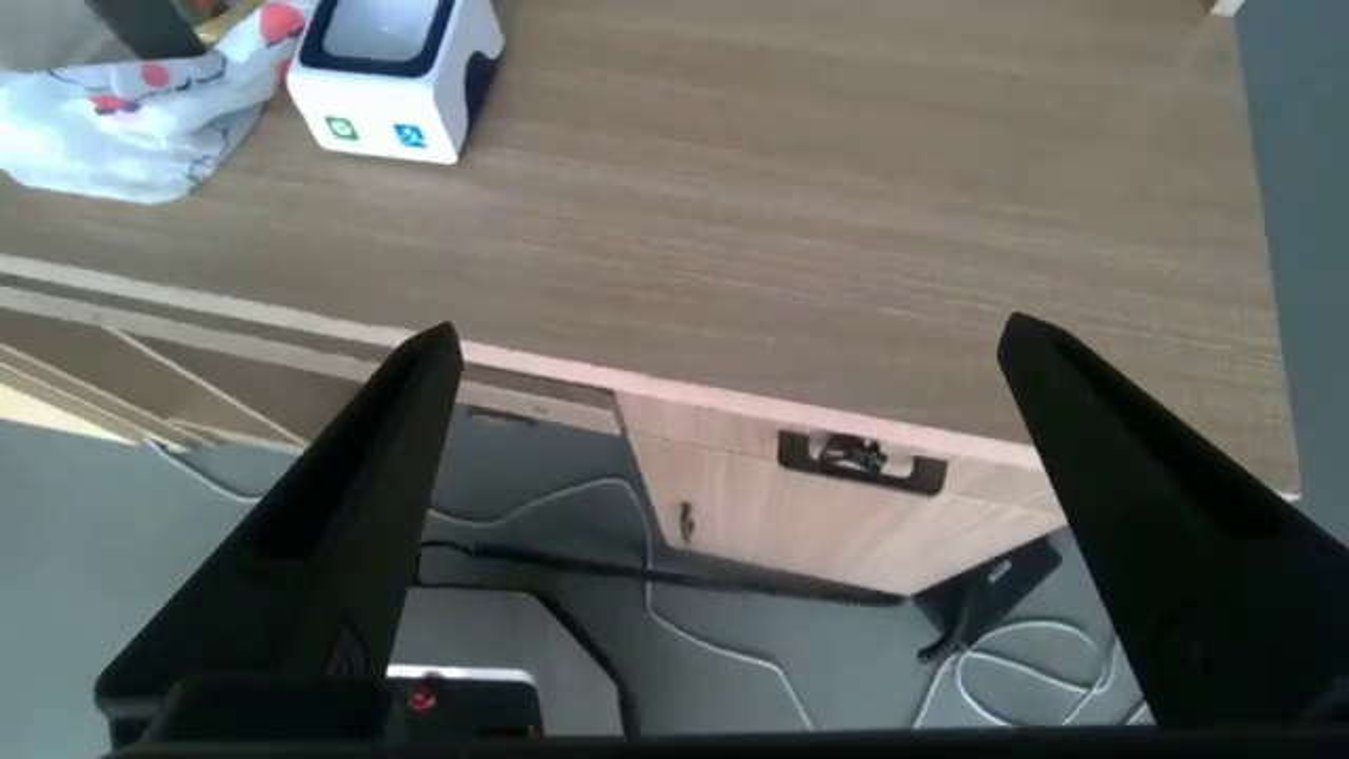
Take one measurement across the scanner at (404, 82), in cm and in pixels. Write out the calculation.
True size ≈ 12.6 cm
Edges: (283, 82), (494, 82)
Size in pixels = 494 - 283 = 211 px
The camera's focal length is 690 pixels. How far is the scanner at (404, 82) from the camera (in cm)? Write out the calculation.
Depth = focal length · true size / size in pixels = 690 · 12.6 / 211 = 41.2 cm
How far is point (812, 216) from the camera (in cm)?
41.5
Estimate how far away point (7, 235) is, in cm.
42.9
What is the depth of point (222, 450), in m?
1.140
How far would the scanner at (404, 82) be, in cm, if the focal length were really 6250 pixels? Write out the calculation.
Depth = focal length · true size / size in pixels = 6250 · 12.6 / 211 = 373.2 cm
